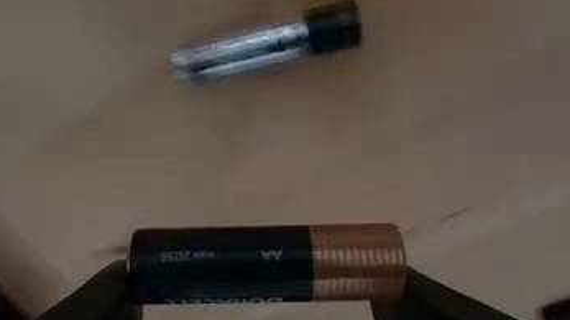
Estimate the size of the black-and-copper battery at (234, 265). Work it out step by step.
Physical size ~ 4.8 cm
Endpoints: (127, 267), (406, 262)
Size in pixels = sqrt((406 - 127)**2 + (267 - 262)**2) = 279 px
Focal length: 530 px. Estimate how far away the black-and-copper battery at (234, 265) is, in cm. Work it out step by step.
Distance = focal length * physical size / size in pixels = 530 * 4.8 / 279 = 9.1 cm
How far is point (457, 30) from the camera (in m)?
0.123
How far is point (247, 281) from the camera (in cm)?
9.1
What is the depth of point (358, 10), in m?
0.122
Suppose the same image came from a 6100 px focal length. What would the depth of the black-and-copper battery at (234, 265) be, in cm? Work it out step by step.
Distance = focal length * physical size / size in pixels = 6100 * 4.8 / 279 = 104.9 cm
